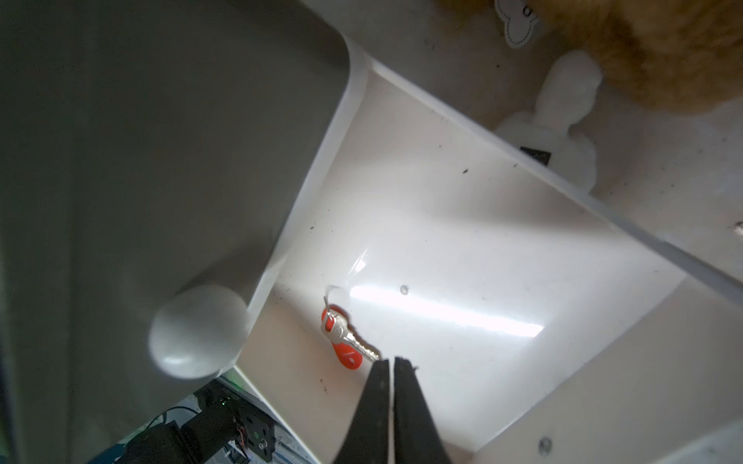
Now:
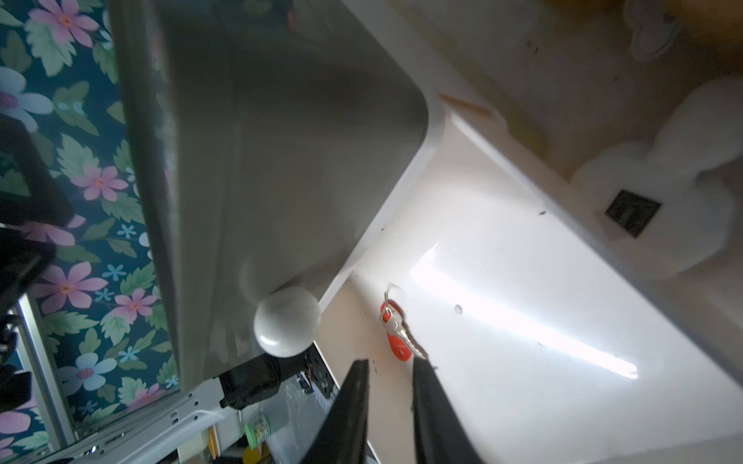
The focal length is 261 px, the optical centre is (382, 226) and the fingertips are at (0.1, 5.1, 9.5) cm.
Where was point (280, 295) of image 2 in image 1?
[187, 296]
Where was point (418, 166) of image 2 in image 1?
[343, 120]
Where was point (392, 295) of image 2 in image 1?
[332, 299]
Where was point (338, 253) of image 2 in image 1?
[260, 236]
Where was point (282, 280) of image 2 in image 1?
[186, 278]
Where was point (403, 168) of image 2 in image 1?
[328, 120]
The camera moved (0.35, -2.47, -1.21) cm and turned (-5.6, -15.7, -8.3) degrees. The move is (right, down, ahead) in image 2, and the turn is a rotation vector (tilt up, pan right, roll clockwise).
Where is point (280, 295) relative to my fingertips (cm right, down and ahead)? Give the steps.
Same point in image 1: (187, 296)
Lens distortion: small
Without the rotation = (187, 296) rotated by (5.6, 15.7, 8.3) degrees = (278, 242)
Disparity in y = 242 - 295 = -53 px
Pixels from centre = 242 - 226 = 16 px
Depth = (focal length * move down - pixels from centre * move ahead) / disparity = (261 * (-2.47) - 16 * (-1.21)) / (-53) = (-644.67 - (-19.36)) / (-53) = -625.31 / (-53) = 11.8 cm
Right of the camera = (x - centre x) * depth / focal length = (280 - 382) * 11.8 / 261 = -4.6 cm
Down from the camera = (y - centre y) * depth / focal length = (295 - 226) * 11.8 / 261 = 3.1 cm
From the fingertips = (right, down, depth) - fingertips = (-4.6, 3.1, 11.8) - (0.1, 5.1, 9.5) = (-4.7, -2.0, 2.3) cm
Between the fingers? no
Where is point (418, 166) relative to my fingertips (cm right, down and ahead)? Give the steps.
Same point in image 1: (343, 120)
Lens distortion: small
Without the rotation = (343, 120) rotated by (5.6, 15.7, 8.3) degrees = (433, 89)
Disparity in y = 89 - 166 = -77 px
Pixels from centre = 89 - 226 = -137 px
Depth = (focal length * move down - pixels from centre * move ahead) / disparity = (261 * (-2.47) - (-137) * (-1.21)) / (-77) = (-644.67 - 165.77) / (-77) = -810.44 / (-77) = 10.5 cm
Right of the camera ~ 1.4 cm
Down from the camera ~ -2.2 cm
From the fingertips = (right, down, depth) - fingertips = (1.4, -2.2, 10.5) - (0.1, 5.1, 9.5) = (1.3, -7.3, 1.0) cm
Between the fingers? no
